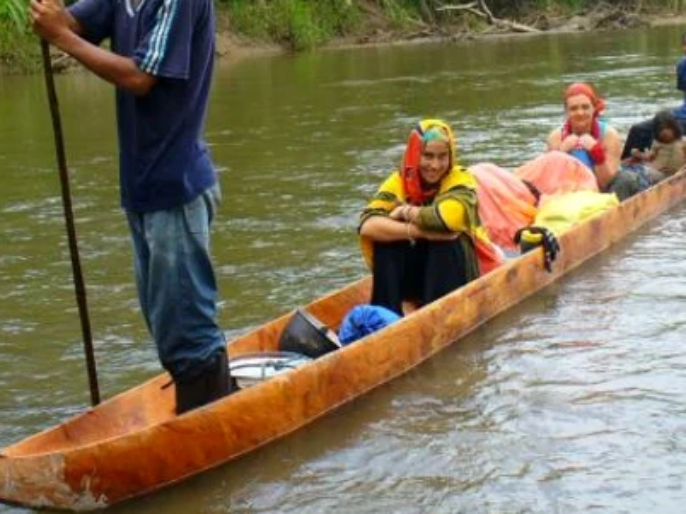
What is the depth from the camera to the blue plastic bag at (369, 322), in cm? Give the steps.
Edge pixels: (339, 344), (400, 315)
True size across the view: about 26.4 cm
Size in the image = sqrt((400 - 339)^2 + (344 - 315)^2) = 68 px
Focal length: about 1280 px
Depth = focal length * true size / size in the image = 1280 * 26.4 / 68 = 496.9 cm
